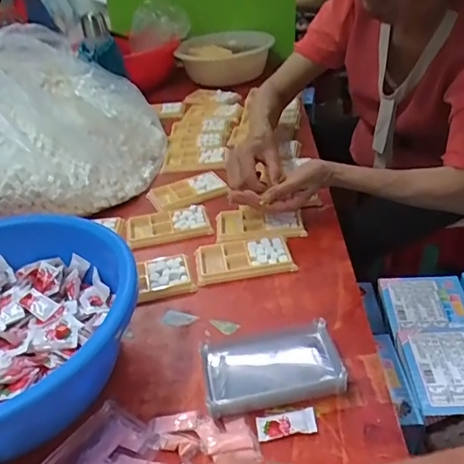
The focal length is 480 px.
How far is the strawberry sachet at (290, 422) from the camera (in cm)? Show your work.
Opposite edges: (257, 429), (315, 419)
Real size ≈ 5.8 cm
Size in the image = √((315 - 257)² + (429 - 419)²) = 59 px
Distance from the camera = focal length · real size / size in the image = 480 · 5.8 / 59 = 47.2 cm
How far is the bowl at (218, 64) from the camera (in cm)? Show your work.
Opposite edges: (173, 53), (275, 39)
Real size ≈ 29.5 cm
Size in the image = √((275 - 173)² + (53 - 39)²) = 103 px
Distance from the camera = focal length · real size / size in the image = 480 · 29.5 / 103 = 137.5 cm
